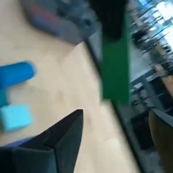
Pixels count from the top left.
The light blue cube at (x=15, y=117) less wide than 0.08 m? Write 1 for yes and 0 for no.
=> 1
